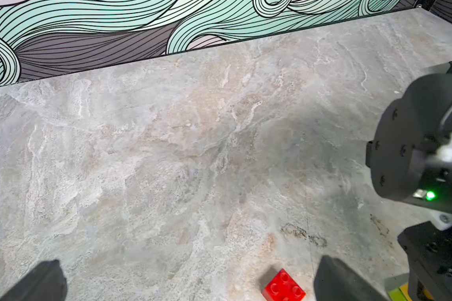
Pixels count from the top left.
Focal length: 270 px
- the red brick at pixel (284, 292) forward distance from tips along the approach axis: 12 cm
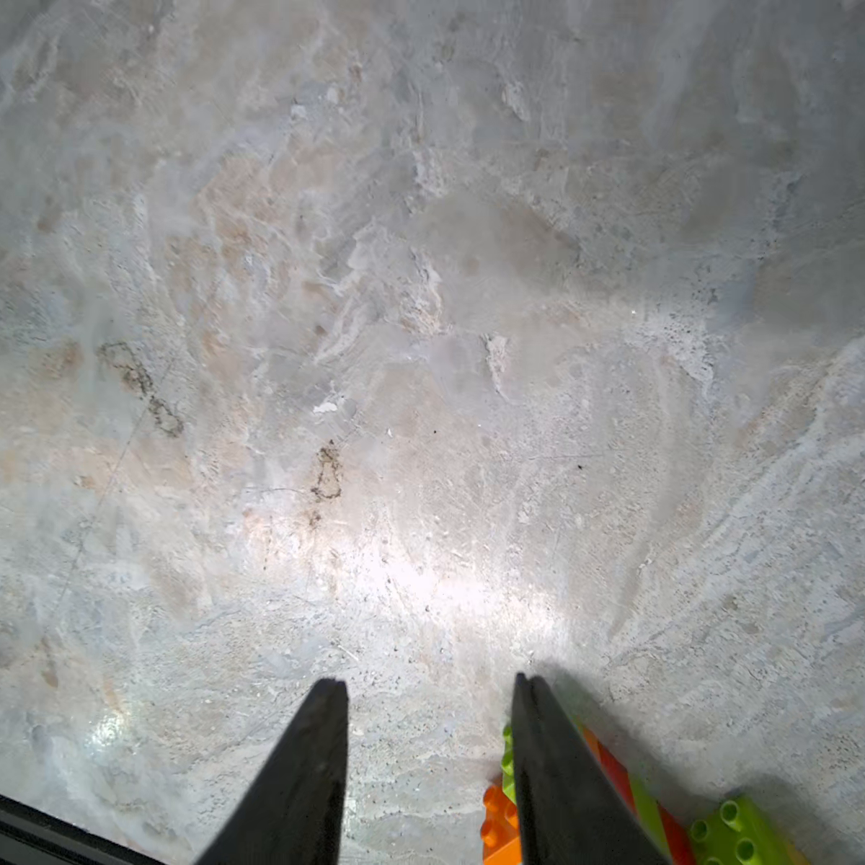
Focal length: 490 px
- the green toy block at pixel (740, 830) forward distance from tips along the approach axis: 5 cm
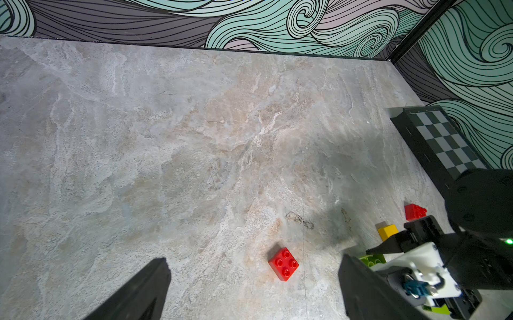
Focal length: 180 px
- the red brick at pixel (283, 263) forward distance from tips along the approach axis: 12 cm
